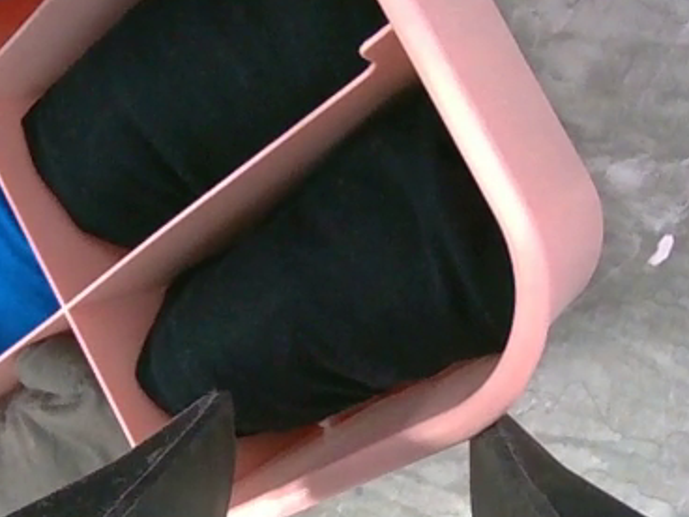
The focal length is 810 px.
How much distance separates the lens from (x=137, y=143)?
0.192 metres

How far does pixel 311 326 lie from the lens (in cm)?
17.4

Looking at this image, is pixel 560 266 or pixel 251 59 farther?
pixel 251 59

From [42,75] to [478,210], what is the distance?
12.4cm

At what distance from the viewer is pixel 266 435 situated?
8.01 inches

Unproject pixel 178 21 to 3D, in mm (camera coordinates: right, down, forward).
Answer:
(-35, -50, 178)

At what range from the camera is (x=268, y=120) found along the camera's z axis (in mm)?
172

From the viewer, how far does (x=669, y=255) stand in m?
0.190

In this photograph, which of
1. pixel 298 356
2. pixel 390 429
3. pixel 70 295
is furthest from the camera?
pixel 70 295

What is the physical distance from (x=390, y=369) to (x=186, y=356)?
4.9 cm

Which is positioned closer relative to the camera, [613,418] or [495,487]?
[495,487]

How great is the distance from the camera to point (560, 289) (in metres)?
0.125

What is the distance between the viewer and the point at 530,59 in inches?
7.92

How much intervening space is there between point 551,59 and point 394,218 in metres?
0.069

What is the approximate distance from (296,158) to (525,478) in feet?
0.295

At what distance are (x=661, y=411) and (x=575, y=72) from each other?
8.5cm

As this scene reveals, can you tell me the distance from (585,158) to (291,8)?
8.2 cm

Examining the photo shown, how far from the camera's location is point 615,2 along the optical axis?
0.189 metres

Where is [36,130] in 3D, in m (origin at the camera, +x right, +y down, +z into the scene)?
(-0.077, -0.032, 0.209)

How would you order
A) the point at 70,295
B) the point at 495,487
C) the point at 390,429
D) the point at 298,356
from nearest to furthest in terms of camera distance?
the point at 495,487 < the point at 390,429 < the point at 298,356 < the point at 70,295

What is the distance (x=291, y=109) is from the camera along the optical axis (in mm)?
168

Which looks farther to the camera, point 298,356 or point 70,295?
point 70,295

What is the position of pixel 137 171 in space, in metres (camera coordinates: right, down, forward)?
(-0.049, -0.020, 0.196)
